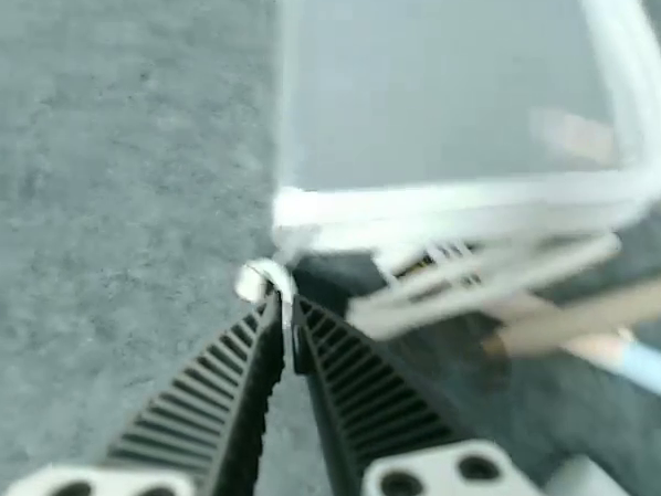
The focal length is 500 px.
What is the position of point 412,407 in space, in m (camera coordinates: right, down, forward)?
(0.015, 0.029, 0.090)

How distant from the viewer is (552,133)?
0.535ft

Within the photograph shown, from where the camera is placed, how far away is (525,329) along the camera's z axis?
148mm

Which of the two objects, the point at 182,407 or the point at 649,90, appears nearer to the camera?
the point at 182,407

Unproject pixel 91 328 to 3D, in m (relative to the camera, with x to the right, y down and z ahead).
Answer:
(-0.077, 0.026, 0.161)

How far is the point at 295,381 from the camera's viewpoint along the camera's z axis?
0.151m

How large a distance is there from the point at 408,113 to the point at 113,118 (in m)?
0.105

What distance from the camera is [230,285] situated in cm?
16.1

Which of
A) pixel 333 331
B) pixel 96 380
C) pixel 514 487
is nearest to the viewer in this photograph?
pixel 514 487

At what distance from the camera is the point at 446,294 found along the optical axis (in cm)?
15.0

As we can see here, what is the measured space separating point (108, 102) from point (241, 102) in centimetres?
4.9

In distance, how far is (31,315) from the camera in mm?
164

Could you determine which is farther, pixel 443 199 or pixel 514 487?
pixel 443 199

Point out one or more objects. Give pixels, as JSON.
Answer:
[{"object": "zipper ring", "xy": [258, 280]}]

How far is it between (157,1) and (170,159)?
6.8cm

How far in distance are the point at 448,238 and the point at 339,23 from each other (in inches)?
3.59

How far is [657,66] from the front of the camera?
0.157 m

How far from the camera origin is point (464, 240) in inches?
5.96
